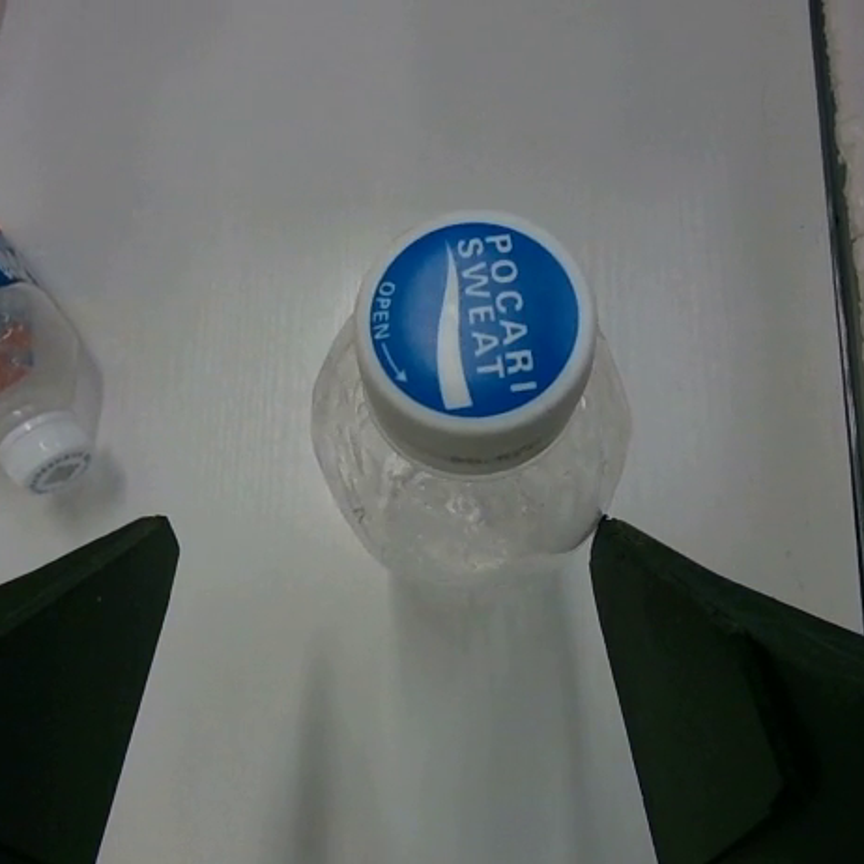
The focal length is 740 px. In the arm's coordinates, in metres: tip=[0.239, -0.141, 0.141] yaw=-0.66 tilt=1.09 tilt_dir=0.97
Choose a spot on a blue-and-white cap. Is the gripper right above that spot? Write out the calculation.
Blue-and-white cap: pixel (474, 313)
Where the gripper would land: (430, 574)
Gap right in the image ≈ 0.021 m
Gap up in the image ≈ 0.022 m
Image right, in the arm's axes = (cos(yaw), sin(yaw)) = (cos(-0.66), sin(-0.66)) = (0.790, -0.613)
Image up, in the arm's axes = (-sin(yaw), cos(yaw)) = (0.613, 0.790)
Move = gap right × image right + gap up × image up = 0.021 × (0.790, -0.613) + 0.022 × (0.613, 0.790) = (0.030, 0.005) m
Target = tip + move = (0.239, -0.141) + (0.030, 0.005) = (0.269, -0.136) m
Length of the move = √(0.030² + 0.005²) = 0.030 m
Lined up (within 0.02 m)? 0.030 ≥ 0.02, so no
